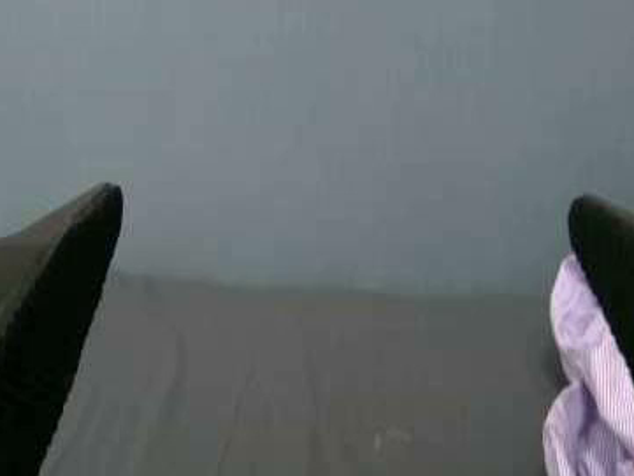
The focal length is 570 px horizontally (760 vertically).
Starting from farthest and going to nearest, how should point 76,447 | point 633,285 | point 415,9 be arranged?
1. point 415,9
2. point 76,447
3. point 633,285

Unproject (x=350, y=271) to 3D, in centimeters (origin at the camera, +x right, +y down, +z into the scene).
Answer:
(4.0, 3.0, 70.0)

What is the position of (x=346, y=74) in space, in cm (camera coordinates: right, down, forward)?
(3.3, -13.8, 63.7)

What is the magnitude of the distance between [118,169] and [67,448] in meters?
0.309

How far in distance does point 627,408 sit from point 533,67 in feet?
1.067

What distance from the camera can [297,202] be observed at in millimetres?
679

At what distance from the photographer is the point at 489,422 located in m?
0.478

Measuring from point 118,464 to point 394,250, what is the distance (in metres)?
0.376

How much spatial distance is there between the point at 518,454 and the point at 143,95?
48.5 cm

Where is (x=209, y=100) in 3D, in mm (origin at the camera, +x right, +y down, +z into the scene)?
(-125, -120, 653)

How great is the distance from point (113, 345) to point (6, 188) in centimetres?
27.8

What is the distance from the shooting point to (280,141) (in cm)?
66.2

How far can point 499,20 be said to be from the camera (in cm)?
61.3

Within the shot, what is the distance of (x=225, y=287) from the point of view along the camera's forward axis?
643 mm

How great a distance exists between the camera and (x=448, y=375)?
52.2 centimetres

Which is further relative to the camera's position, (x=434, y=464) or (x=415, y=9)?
(x=415, y=9)

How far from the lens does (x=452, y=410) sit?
1.594ft

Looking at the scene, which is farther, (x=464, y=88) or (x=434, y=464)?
(x=464, y=88)

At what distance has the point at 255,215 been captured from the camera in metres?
0.687

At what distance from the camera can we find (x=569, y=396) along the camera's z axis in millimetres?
425

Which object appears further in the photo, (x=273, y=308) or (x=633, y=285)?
(x=273, y=308)

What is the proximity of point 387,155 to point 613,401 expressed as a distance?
0.327 metres

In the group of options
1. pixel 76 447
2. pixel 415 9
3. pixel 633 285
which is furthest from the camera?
pixel 415 9
